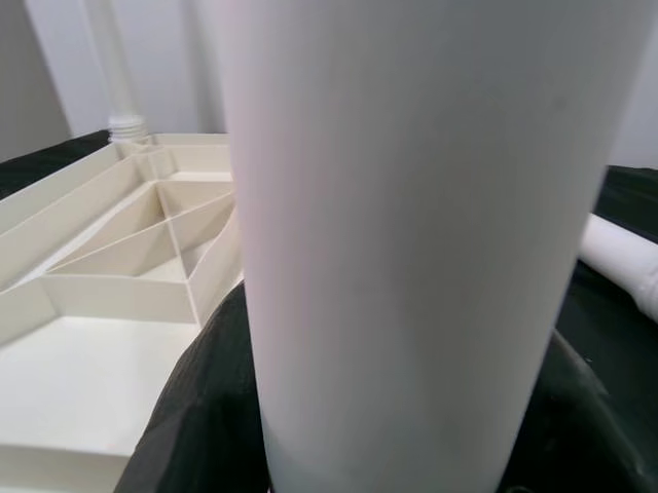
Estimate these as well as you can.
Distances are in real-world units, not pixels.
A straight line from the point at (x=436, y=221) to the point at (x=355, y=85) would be 1.8 cm long.
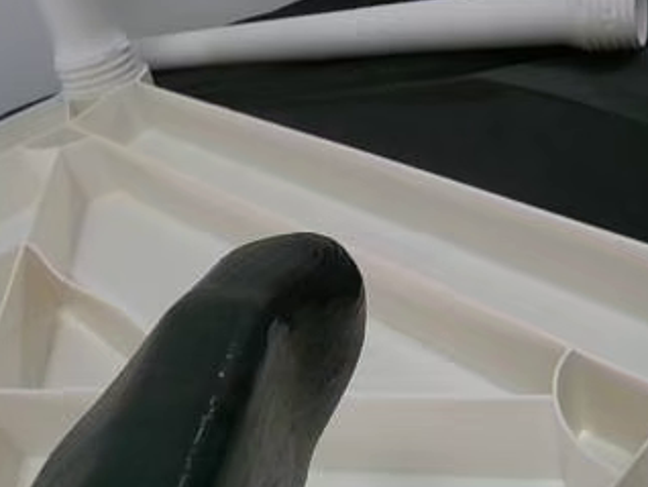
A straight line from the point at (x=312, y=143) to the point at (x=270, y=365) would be 32.3 cm long.
